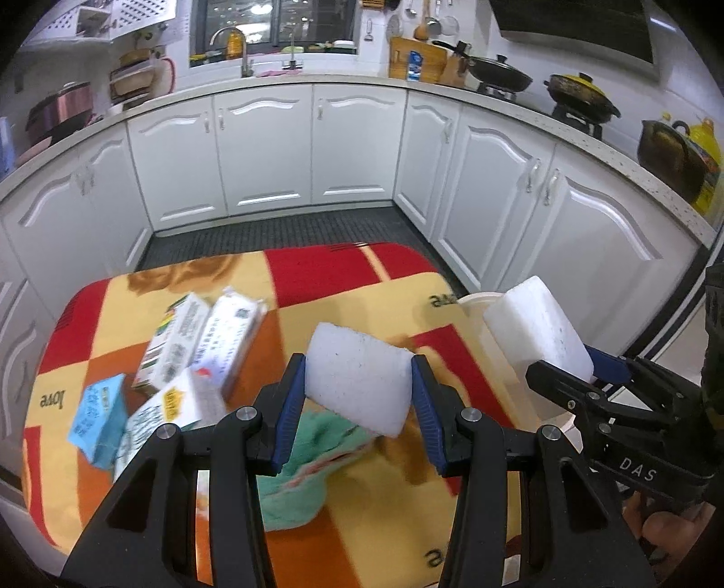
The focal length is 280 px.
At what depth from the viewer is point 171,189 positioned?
3.624ft

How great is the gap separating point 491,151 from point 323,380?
922 mm

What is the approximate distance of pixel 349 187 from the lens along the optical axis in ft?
4.711

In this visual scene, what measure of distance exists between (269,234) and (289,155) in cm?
40.7

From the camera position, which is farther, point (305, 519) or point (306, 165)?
point (306, 165)

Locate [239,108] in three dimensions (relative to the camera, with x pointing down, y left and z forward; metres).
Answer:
(-0.838, 0.535, 0.959)

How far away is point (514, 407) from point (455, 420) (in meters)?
0.211

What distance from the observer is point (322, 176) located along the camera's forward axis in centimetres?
134.8

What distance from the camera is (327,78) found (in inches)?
38.03

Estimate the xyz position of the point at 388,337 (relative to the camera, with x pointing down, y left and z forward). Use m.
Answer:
(0.042, -0.030, 0.279)

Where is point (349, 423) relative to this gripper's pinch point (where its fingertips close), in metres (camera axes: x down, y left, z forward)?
(0.059, 0.007, 0.060)

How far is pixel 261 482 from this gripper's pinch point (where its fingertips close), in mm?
97

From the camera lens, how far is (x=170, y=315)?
0.232 m

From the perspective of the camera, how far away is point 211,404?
15.4 centimetres

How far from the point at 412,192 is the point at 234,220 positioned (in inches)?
37.22

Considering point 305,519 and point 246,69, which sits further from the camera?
point 246,69

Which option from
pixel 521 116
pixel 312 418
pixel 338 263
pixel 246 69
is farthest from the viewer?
pixel 246 69

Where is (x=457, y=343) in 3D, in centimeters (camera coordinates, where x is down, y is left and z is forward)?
(5.0, -10.5, 28.1)

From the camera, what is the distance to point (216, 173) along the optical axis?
45.05 inches

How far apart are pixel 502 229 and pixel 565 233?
25.2 centimetres

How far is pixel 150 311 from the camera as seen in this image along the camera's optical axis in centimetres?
27.3

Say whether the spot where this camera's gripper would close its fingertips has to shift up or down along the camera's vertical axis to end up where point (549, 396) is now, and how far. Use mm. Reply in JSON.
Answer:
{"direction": "down", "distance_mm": 20}

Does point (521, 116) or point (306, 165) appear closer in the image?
point (521, 116)

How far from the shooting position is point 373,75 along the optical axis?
1.410 metres

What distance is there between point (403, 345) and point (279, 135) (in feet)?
4.060

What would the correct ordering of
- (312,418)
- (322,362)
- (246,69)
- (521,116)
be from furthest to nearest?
(246,69), (521,116), (312,418), (322,362)

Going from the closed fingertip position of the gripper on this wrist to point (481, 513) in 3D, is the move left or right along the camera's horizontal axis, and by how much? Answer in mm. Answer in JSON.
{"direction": "right", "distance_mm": 25}
